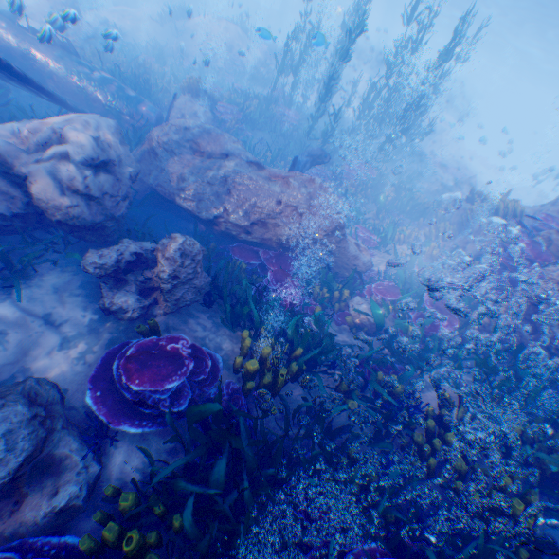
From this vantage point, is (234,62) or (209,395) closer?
(209,395)

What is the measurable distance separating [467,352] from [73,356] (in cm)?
743

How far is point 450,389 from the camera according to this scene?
5.12 meters

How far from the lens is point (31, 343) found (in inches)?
196

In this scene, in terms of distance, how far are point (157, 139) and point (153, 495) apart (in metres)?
7.96

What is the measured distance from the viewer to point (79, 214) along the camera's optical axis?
5.40 m

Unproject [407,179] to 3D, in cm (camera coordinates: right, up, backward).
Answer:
(809, 630, -1950)

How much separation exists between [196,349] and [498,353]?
6527 millimetres

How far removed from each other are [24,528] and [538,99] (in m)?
98.2

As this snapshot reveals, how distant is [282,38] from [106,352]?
165 ft

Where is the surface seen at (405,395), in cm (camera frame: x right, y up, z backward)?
(218, -201, -526)

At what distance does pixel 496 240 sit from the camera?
29.4 feet

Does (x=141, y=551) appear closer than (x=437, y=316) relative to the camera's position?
Yes

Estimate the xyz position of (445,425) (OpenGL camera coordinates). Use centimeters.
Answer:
(255, -225, -469)

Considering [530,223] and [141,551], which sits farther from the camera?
[530,223]

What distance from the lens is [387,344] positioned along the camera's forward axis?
244 inches

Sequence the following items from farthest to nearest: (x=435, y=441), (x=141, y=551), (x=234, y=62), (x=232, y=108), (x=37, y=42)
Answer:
(x=234, y=62), (x=232, y=108), (x=37, y=42), (x=435, y=441), (x=141, y=551)

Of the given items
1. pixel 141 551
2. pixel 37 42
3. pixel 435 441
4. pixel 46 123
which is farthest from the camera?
pixel 37 42

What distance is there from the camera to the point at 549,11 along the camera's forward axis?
24.8m

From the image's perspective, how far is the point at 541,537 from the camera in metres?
3.77

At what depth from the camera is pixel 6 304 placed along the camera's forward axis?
206 inches

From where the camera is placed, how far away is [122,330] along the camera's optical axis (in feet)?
17.6

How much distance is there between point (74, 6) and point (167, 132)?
15.7 meters
